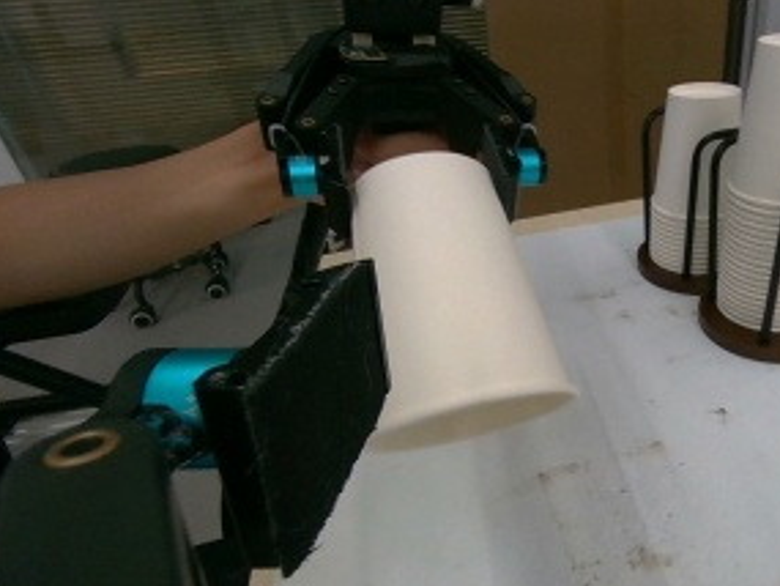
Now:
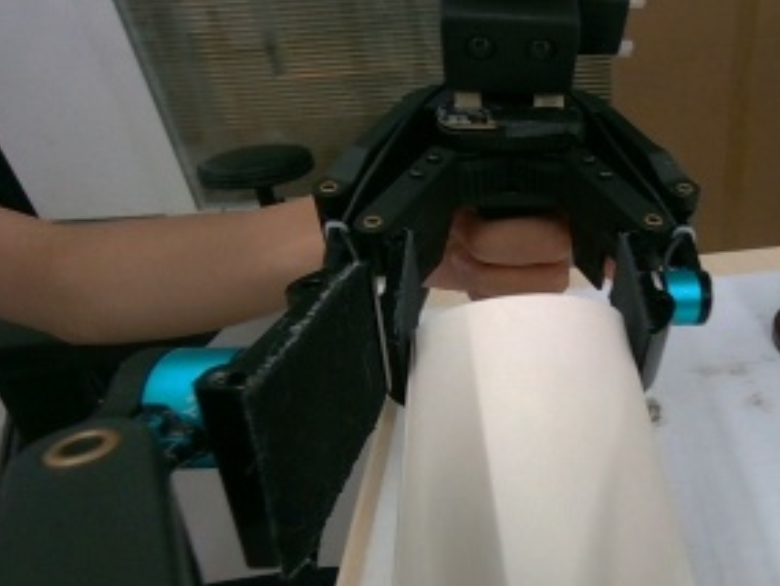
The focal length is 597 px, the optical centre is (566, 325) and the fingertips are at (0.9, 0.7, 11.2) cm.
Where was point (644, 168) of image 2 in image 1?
[497, 86]
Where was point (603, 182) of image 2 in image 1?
[469, 96]
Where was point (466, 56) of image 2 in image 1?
[361, 1]
